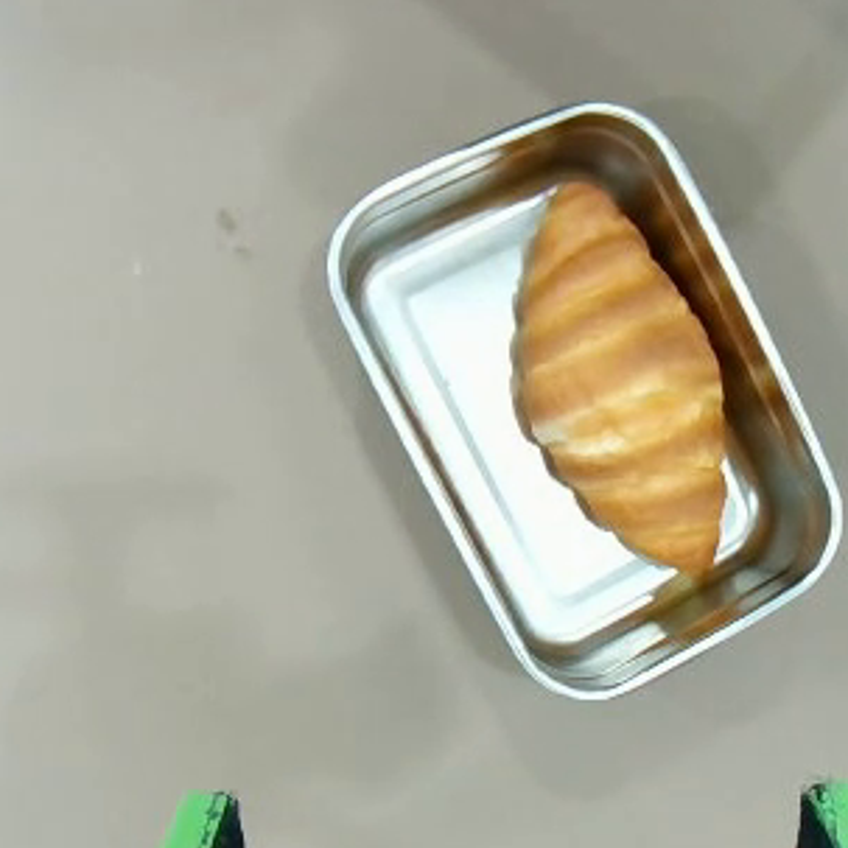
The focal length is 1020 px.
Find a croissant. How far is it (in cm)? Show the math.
Position in the image: (617, 368)
Endpoints: (619, 211), (619, 538)
Span in pixels = 538 − 211 = 327 px
True span ≈ 11.7 cm
Depth = focal length × true span ÷ span in pixels = 1020 × 11.7 ÷ 327 = 36.5 cm
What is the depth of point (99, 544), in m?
0.359
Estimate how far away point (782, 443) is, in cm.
34.9
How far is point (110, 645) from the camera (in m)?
0.361
